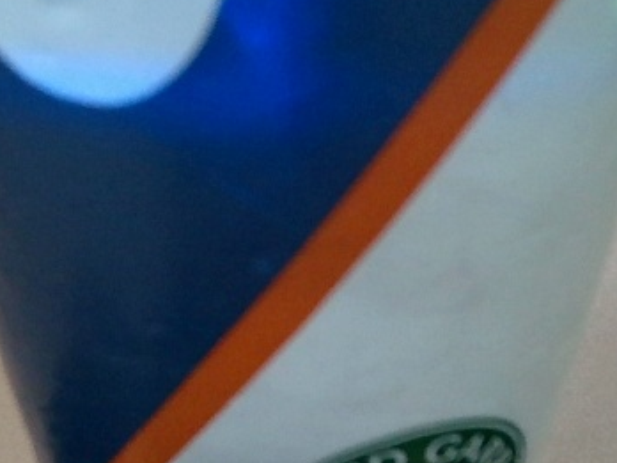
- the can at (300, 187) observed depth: 5cm
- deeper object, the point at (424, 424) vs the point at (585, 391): The point at (585, 391)
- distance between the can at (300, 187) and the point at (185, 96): 1cm
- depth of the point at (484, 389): 6cm
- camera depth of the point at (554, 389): 15cm
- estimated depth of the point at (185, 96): 4cm
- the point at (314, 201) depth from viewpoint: 5cm
